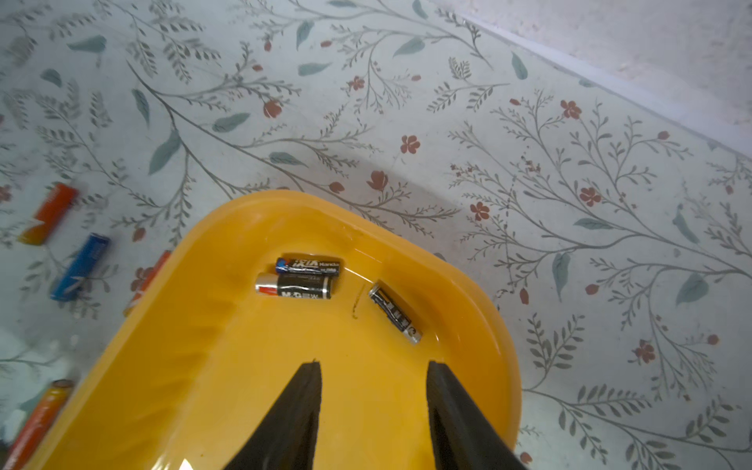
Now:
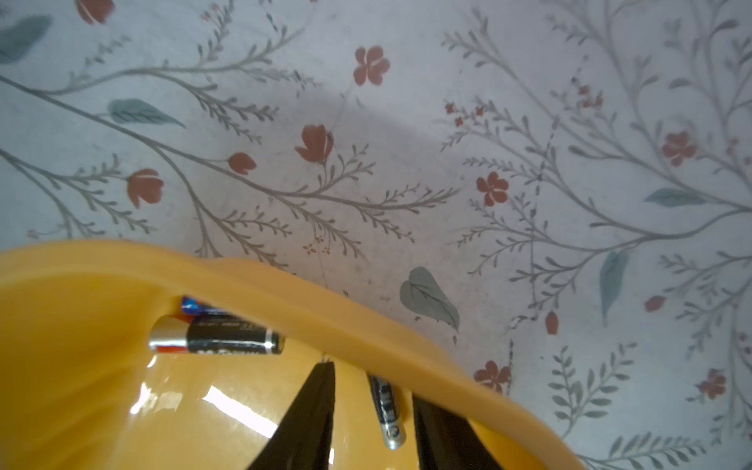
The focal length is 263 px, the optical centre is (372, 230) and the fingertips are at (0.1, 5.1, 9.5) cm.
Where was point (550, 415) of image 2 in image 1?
[530, 363]
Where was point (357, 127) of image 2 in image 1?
[401, 174]
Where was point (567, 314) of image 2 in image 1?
[534, 291]
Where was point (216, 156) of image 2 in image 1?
[323, 182]
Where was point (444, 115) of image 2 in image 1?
[450, 170]
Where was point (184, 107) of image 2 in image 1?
[309, 158]
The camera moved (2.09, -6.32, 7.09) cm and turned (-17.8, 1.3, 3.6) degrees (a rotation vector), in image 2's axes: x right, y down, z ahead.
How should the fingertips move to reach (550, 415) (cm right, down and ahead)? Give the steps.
Same point in image 1: (530, 363)
Lens distortion: small
Corrected for the turn = (530, 363) rotated by (17.8, -1.3, -3.6) degrees = (513, 262)
Shift in y = 262 - 415 = -153 px
Pixels from centre = 262 - 230 = 32 px
Depth = (focal length × move down - pixels from centre × move ahead) / shift = (263 × (-6.32) - 32 × 7.09) / (-153) = (-1662.16 - 226.88) / (-153) = -1889.04 / (-153) = 12.3 cm
Right of the camera ≈ 8.3 cm
Down from the camera ≈ 8.1 cm
From the fingertips = (right, down, depth) - fingertips = (8.3, 8.1, 12.3) - (0.1, 5.1, 9.5) = (8.2, 3.0, 2.8) cm
Between the fingers? no
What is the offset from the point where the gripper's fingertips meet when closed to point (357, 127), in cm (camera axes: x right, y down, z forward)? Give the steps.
Same point in image 1: (401, 174)
Lens distortion: small
Corrected for the turn = (401, 174) rotated by (17.8, -1.3, -3.6) degrees = (391, 78)
Shift in y = 78 - 127 = -49 px
Pixels from centre = 78 - 230 = -152 px
Depth = (focal length × move down - pixels from centre × move ahead) / shift = (263 × (-6.32) - (-152) × 7.09) / (-49) = (-1662.16 - (-1077.68)) / (-49) = -584.48 / (-49) = 11.9 cm
Right of the camera ≈ -0.7 cm
Down from the camera ≈ -4.3 cm
From the fingertips = (right, down, depth) - fingertips = (-0.7, -4.3, 11.9) - (0.1, 5.1, 9.5) = (-0.8, -9.4, 2.4) cm
Between the fingers? no
